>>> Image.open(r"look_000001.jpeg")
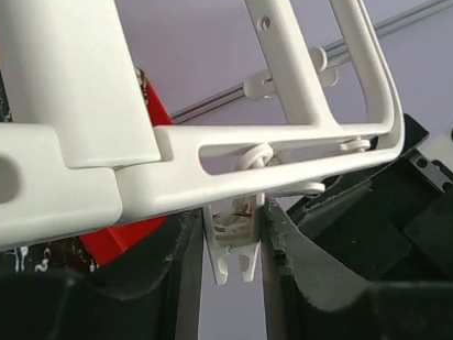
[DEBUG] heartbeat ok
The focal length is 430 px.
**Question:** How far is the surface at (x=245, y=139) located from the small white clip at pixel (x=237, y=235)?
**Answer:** ~0.035 metres

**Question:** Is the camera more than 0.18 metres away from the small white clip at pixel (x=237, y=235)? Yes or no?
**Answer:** No

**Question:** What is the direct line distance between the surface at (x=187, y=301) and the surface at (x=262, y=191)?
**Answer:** ~0.044 metres

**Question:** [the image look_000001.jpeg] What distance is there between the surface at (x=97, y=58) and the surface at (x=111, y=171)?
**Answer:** ~0.026 metres

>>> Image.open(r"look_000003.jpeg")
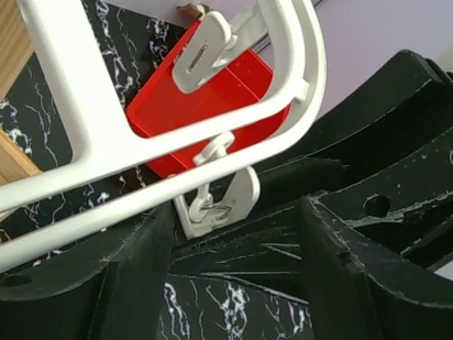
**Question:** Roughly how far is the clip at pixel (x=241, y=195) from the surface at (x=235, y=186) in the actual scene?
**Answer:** ~0.004 metres

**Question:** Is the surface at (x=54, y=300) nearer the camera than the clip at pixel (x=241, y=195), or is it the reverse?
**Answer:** The surface at (x=54, y=300)

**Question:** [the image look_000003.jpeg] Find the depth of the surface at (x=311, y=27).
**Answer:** ~0.167 metres

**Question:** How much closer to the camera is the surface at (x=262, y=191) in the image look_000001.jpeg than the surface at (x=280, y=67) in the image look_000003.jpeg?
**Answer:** 0.040 metres

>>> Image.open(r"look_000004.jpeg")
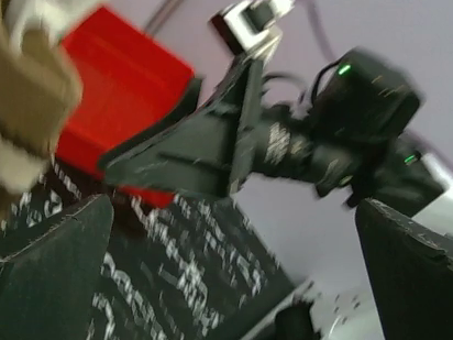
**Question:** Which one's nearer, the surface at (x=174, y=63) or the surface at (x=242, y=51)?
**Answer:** The surface at (x=242, y=51)

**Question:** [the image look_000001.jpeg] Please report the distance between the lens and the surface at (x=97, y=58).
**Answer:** ~0.095 metres

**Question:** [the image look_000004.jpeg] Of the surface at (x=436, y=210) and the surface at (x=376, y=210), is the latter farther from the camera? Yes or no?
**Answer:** No

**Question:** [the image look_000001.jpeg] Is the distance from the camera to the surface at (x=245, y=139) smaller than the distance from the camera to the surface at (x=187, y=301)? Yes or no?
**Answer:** No

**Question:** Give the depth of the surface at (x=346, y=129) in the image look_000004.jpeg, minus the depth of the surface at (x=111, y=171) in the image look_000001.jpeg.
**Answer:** 0.248 metres

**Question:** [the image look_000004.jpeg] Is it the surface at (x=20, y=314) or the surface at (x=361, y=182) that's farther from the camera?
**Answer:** The surface at (x=361, y=182)

